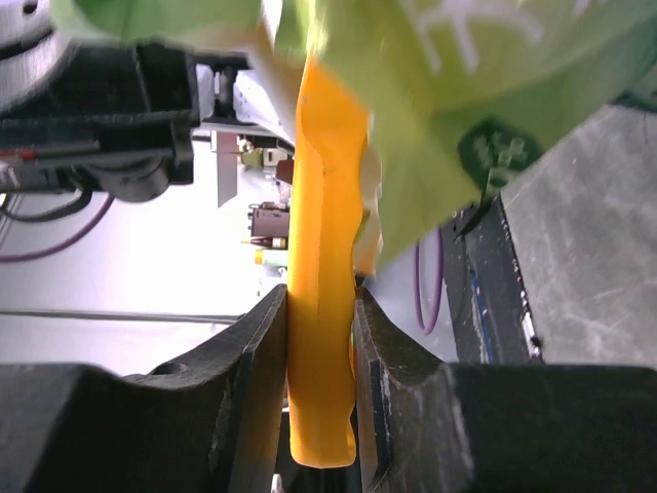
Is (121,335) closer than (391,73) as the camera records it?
No

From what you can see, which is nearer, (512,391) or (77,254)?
(512,391)

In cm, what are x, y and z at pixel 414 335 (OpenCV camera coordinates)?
(10.0, 11.6, 51.5)

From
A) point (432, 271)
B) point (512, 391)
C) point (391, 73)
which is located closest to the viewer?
point (512, 391)

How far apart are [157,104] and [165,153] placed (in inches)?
1.13

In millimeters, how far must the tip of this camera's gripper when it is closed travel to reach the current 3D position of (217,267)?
2669

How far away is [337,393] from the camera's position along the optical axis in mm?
126

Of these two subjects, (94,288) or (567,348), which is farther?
(94,288)

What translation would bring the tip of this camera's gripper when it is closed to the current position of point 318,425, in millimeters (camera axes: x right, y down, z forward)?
(0, 39, -23)

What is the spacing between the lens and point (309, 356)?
0.12m

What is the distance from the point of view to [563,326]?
254mm

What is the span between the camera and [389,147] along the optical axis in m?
0.12

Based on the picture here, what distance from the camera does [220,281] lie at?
8.764 feet

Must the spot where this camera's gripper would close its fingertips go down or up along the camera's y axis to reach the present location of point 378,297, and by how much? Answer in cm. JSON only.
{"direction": "down", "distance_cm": 7.6}

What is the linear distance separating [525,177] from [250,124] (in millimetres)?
386

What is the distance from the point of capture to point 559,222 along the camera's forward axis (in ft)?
0.87

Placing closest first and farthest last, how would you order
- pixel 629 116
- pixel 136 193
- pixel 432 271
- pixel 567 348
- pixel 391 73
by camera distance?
pixel 391 73
pixel 629 116
pixel 567 348
pixel 136 193
pixel 432 271

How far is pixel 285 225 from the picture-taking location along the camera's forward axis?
272.2 cm

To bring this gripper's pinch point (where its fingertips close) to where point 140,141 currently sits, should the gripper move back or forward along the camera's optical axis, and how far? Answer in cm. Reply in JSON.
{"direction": "forward", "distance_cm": 6.4}

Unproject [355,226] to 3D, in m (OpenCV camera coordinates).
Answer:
(0.006, -0.006, 0.126)

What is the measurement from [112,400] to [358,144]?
0.337 feet

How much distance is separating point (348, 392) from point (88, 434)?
0.10 metres

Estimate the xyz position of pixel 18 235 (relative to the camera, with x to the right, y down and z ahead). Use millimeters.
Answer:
(-2046, -55, 2575)

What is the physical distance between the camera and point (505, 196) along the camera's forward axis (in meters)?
0.33

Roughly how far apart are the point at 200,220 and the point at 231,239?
26.2 cm

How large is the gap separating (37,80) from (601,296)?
0.30 m

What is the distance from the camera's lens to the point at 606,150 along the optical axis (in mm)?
229
